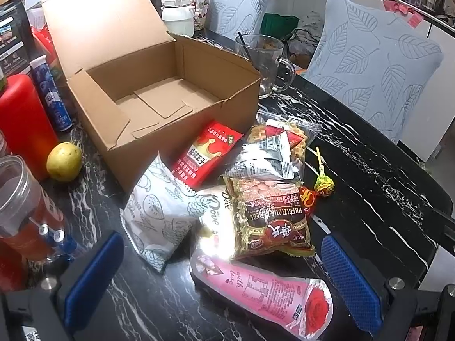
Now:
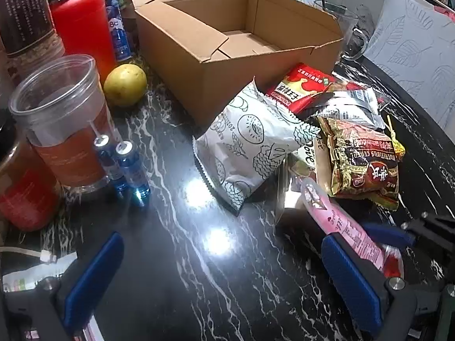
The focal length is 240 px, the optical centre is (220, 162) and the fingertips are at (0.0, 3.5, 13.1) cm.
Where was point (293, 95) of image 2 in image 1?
[200, 159]
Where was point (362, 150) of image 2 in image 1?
[263, 211]
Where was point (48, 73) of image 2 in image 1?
out of view
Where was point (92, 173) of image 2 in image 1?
[44, 252]
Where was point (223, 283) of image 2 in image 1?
[154, 332]
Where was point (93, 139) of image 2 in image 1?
[37, 229]
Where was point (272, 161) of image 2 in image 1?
[177, 231]
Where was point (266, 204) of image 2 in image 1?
[186, 263]
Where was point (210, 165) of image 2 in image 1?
[132, 237]
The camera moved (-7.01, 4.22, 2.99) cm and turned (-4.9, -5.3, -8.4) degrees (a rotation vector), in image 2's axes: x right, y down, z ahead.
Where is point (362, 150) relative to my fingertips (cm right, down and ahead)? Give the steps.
Match in image 1: (263, 211)
Lens distortion: too large to triangulate
Depth by eye ≈ 18.0 cm
Right of the camera ≈ 12.2 cm
Down from the camera ≈ -1.0 cm
From the fingertips = (right, down, depth) - fingertips = (12.2, -1.0, 18.0) - (0.0, 3.5, 13.1) = (12.2, -4.5, 4.9) cm
Between the fingers? no
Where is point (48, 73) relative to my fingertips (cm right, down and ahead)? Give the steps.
Match in image 1: out of view, so can't triangulate
Depth by eye ≈ 16.9 cm
Right of the camera ≈ -16.0 cm
Down from the camera ≈ -8.3 cm
From the fingertips = (right, down, depth) - fingertips = (-16.0, -8.3, 16.9) - (0.0, 3.5, 13.1) = (-16.0, -11.8, 3.8) cm
Between the fingers? no
